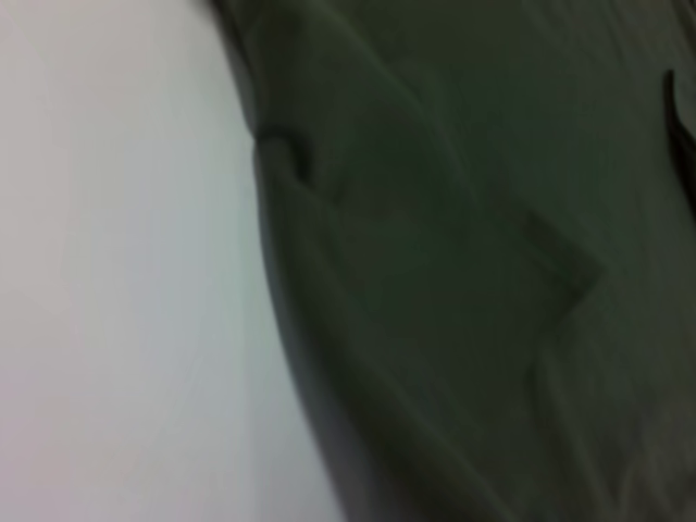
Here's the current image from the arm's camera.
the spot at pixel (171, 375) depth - 18.0 centimetres
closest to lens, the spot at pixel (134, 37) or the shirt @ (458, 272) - the spot at pixel (134, 37)
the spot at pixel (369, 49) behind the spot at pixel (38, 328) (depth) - 7.7 centimetres
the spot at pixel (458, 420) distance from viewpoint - 23.9 centimetres
